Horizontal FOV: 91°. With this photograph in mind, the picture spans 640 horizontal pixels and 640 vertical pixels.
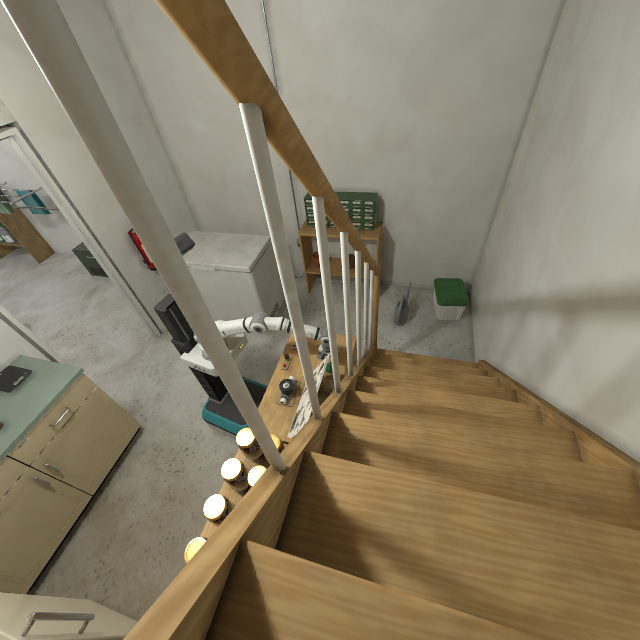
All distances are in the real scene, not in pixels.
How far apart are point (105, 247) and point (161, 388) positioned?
4.381 ft

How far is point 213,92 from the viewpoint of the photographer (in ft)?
8.80

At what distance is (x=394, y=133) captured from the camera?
2543 mm

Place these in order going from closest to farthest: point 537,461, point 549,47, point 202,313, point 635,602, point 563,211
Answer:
point 202,313 → point 635,602 → point 537,461 → point 563,211 → point 549,47

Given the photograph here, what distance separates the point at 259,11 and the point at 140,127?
1.43 meters

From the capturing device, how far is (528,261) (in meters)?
1.87

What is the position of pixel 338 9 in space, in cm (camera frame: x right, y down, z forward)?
(12.4, -208.1, 210.8)

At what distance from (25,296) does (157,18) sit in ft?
12.51

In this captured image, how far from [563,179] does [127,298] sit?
11.190ft

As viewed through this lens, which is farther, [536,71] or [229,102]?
[229,102]

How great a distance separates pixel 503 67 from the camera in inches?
82.58

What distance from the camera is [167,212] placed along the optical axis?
3.29 metres

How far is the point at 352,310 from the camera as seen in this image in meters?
3.43

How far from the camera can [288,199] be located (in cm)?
321.9

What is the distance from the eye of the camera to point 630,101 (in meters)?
1.11

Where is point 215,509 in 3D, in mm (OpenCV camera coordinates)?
(-332, 602, 998)

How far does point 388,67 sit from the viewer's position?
225.5cm

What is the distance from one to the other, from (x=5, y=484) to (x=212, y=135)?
2.99 meters

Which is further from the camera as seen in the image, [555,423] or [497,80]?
[497,80]

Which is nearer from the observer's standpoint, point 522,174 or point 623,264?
point 623,264

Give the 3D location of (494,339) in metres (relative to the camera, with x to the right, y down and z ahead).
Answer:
(1.299, 0.145, 2.342)

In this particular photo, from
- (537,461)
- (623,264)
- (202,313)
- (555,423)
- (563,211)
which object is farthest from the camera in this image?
(563,211)

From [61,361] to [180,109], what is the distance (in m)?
2.39
